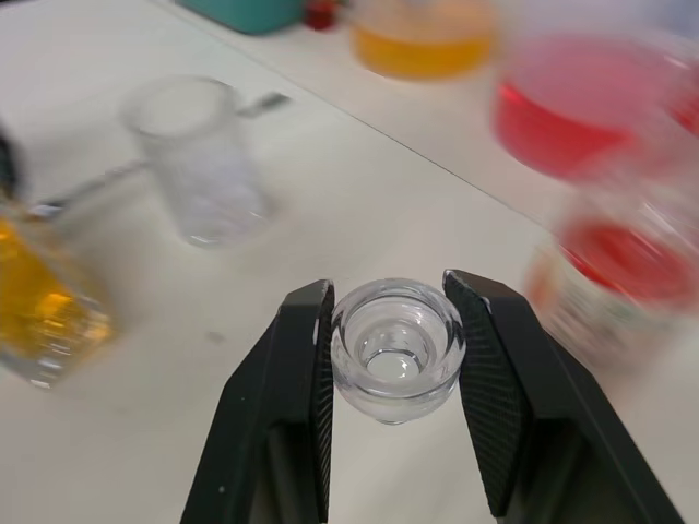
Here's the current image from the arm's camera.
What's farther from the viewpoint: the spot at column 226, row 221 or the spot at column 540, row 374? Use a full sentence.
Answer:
Of the spot at column 226, row 221 and the spot at column 540, row 374, the one farther from the camera is the spot at column 226, row 221.
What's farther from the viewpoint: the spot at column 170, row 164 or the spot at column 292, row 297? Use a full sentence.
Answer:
Of the spot at column 170, row 164 and the spot at column 292, row 297, the one farther from the camera is the spot at column 170, row 164.
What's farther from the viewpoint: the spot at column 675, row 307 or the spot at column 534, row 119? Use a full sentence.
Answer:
Of the spot at column 675, row 307 and the spot at column 534, row 119, the one farther from the camera is the spot at column 534, row 119.
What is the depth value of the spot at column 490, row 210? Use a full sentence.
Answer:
The spot at column 490, row 210 has a depth from the camera of 33.2 cm.
